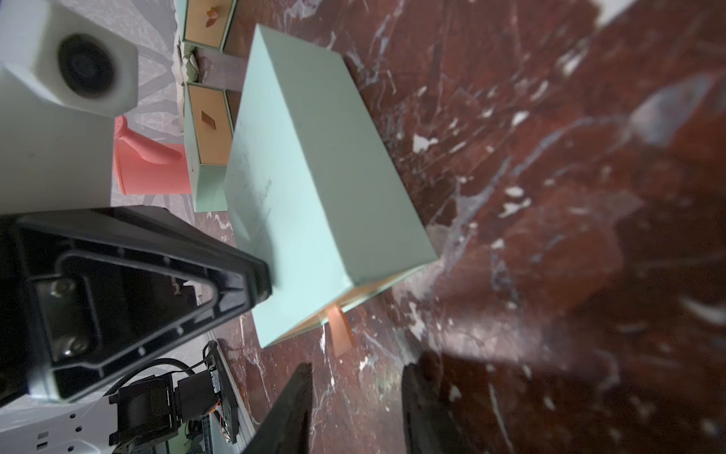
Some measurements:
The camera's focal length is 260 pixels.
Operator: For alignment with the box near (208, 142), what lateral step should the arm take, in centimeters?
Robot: 14 cm to the left
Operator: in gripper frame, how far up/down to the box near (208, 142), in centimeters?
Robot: 5 cm up
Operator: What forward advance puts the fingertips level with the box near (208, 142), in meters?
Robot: 0.18 m
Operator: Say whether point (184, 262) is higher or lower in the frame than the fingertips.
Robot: higher
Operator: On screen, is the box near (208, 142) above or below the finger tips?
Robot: above
